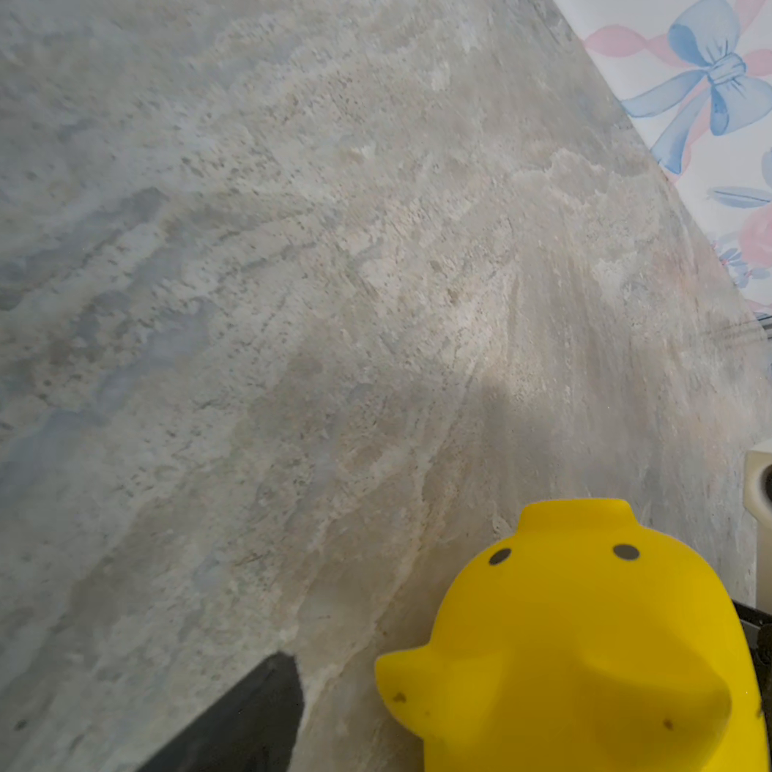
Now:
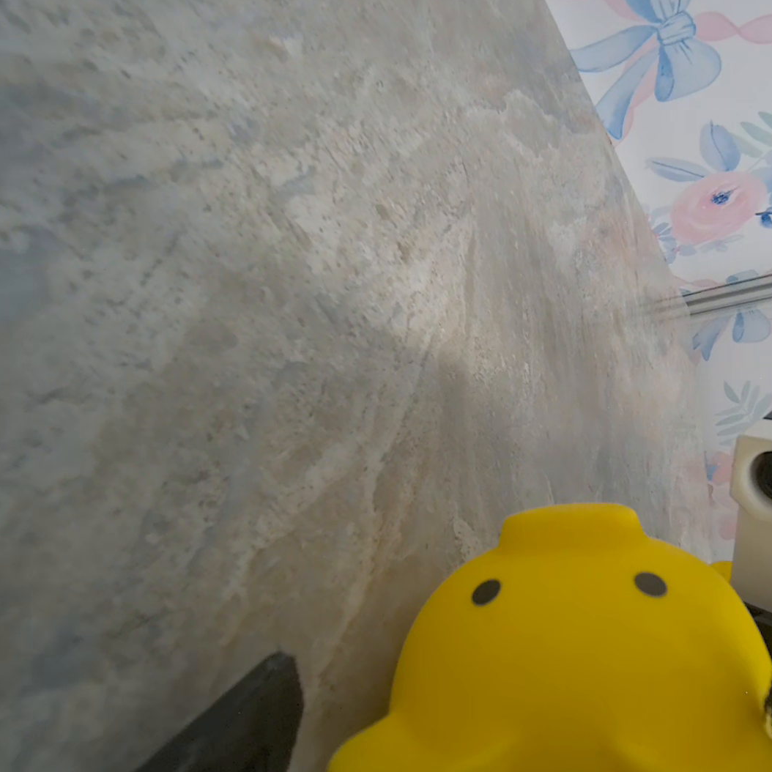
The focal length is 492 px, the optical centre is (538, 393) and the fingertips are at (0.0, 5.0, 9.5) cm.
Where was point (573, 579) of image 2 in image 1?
[567, 548]
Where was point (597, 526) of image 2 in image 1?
[592, 512]
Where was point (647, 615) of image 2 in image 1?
[620, 573]
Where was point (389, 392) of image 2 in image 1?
[437, 407]
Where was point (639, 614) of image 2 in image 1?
[613, 572]
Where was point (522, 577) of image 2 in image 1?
[528, 546]
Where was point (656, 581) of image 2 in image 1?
[631, 550]
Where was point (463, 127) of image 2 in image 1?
[509, 188]
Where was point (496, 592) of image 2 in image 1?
[507, 556]
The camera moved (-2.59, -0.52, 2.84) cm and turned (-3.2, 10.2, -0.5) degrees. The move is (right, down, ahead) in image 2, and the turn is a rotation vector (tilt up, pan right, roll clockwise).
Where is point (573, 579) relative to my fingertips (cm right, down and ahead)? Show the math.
In image 1: (567, 548)
Lens distortion: small
With the camera's turn undone = (567, 548) rotated by (3.2, -10.2, 0.5) degrees = (478, 519)
Shift in x = 478 - 573 = -95 px
Pixels from centre = 478 - 538 = -60 px
Depth = (focal length × move right - pixels from centre × move ahead) / shift = (492 × (-2.59) - (-60) × 2.84) / (-95) = (-1274.28 - (-170.4)) / (-95) = -1103.88 / (-95) = 11.6 cm
Right of the camera ≈ 0.8 cm
Down from the camera ≈ 4.1 cm
Offset = (right, down, depth) - fingertips = (0.8, 4.1, 11.6) - (0.0, 5.0, 9.5) = (0.8, -0.9, 2.1) cm
Between the fingers? no
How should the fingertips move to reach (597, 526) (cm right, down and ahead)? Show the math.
In image 1: (592, 512)
Lens distortion: small
With the camera's turn undone = (592, 512) rotated by (3.2, -10.2, 0.5) degrees = (503, 483)
Shift in x = 503 - 597 = -94 px
Pixels from centre = 503 - 538 = -35 px
Depth = (focal length × move right - pixels from centre × move ahead) / shift = (492 × (-2.59) - (-35) × 2.84) / (-94) = (-1274.28 - (-99.4)) / (-94) = -1174.88 / (-94) = 12.5 cm
Right of the camera ≈ 1.5 cm
Down from the camera ≈ 3.1 cm
Offset = (right, down, depth) - fingertips = (1.5, 3.1, 12.5) - (0.0, 5.0, 9.5) = (1.5, -1.9, 3.0) cm
Between the fingers? no
